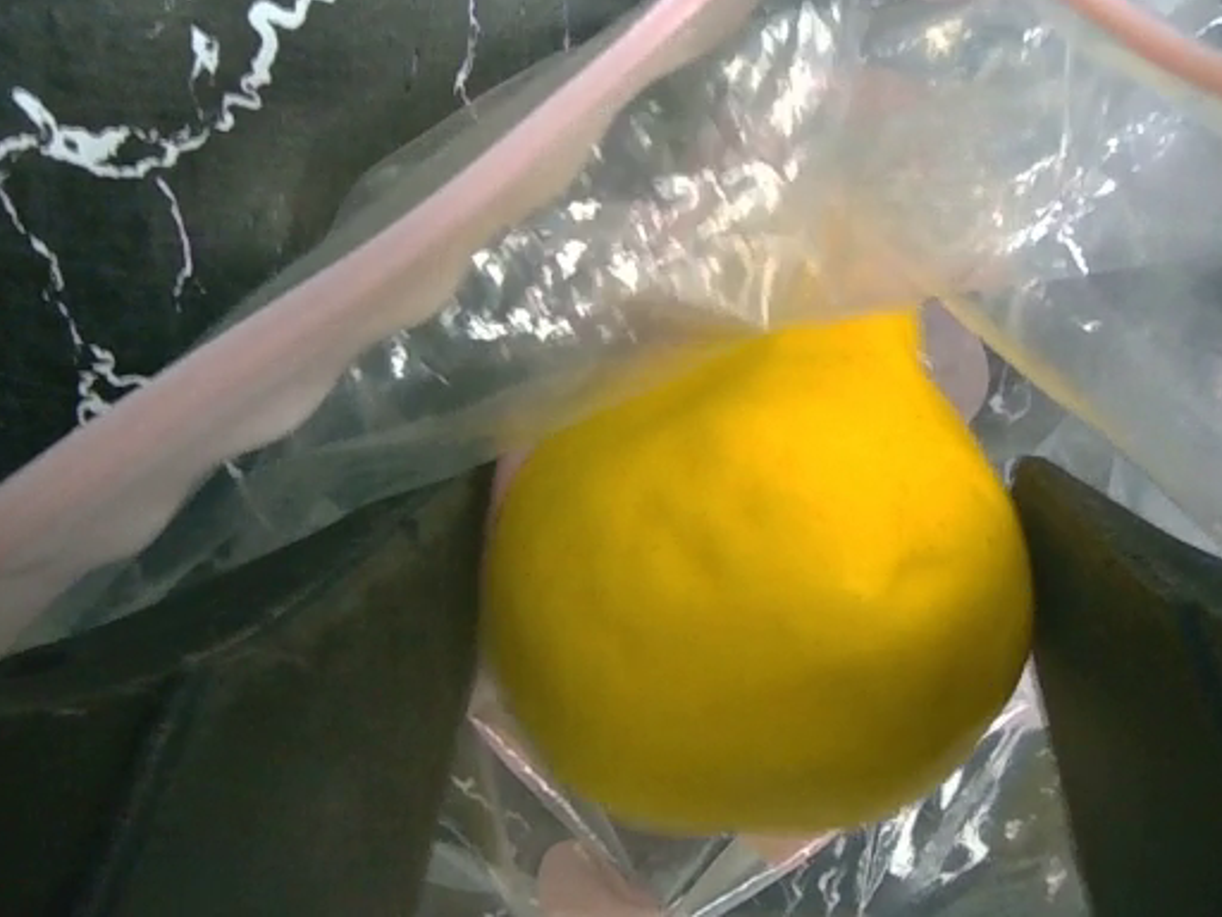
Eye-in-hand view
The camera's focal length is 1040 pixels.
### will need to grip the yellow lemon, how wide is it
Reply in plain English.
Something like 66 mm.

